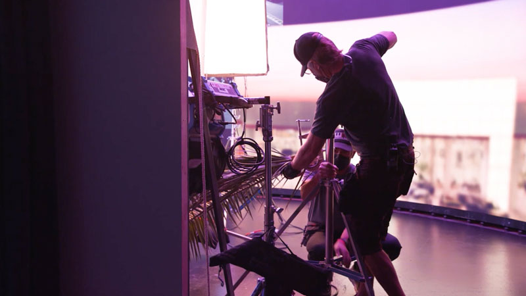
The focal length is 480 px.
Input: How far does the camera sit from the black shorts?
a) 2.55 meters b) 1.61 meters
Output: a
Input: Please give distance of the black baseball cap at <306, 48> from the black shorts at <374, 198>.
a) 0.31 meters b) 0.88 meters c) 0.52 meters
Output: b
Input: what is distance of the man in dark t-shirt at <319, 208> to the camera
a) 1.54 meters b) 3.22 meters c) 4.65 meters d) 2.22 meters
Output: b
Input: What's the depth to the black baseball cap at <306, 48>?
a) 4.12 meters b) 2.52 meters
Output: b
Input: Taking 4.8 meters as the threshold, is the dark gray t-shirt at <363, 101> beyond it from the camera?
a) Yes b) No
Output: b
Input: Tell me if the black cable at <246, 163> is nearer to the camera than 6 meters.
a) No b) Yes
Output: b
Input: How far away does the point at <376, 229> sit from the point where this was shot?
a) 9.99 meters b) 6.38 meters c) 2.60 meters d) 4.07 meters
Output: c
